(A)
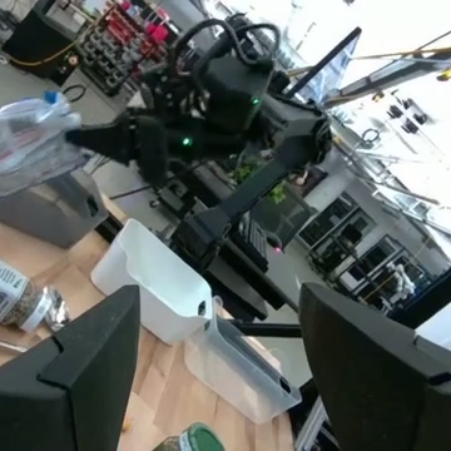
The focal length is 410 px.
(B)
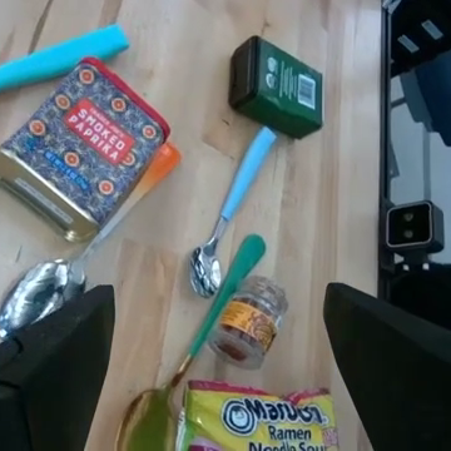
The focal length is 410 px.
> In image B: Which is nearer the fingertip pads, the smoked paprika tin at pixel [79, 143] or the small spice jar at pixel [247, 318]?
the smoked paprika tin
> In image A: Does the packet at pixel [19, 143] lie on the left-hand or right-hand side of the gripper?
left
